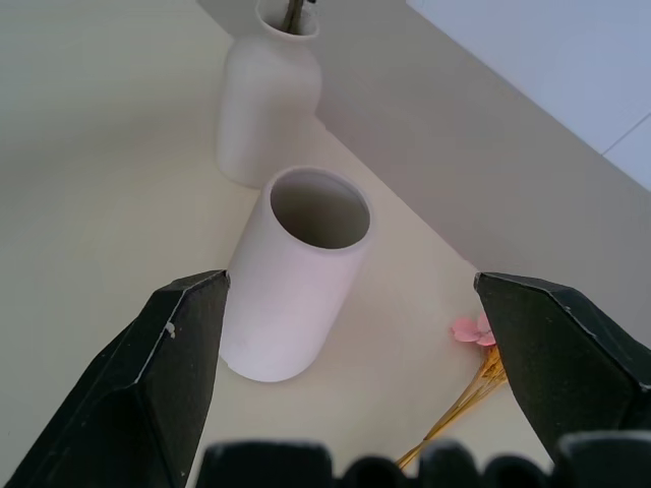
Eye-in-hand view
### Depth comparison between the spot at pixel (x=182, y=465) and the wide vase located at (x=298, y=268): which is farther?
wide vase located at (x=298, y=268)

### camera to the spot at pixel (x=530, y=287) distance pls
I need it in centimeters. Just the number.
8.0

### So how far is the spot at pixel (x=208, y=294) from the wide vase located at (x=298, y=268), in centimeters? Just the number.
10.9

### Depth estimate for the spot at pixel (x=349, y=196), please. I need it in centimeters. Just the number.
21.6

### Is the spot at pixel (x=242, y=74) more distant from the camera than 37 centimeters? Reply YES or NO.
NO

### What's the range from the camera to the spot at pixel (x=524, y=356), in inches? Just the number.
3.2

